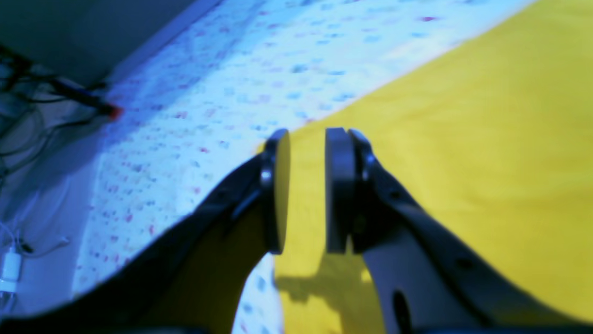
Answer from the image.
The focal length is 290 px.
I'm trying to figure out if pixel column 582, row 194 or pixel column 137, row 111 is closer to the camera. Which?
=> Pixel column 582, row 194
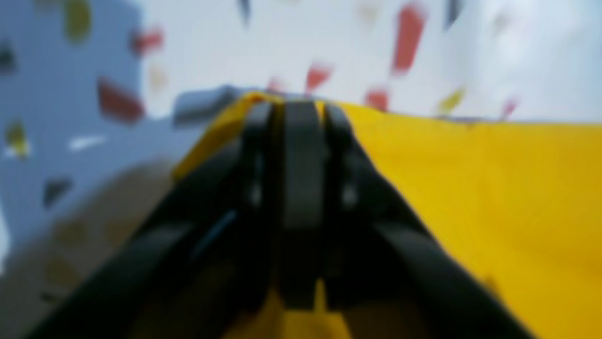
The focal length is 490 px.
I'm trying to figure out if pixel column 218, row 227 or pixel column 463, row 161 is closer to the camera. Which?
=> Pixel column 218, row 227
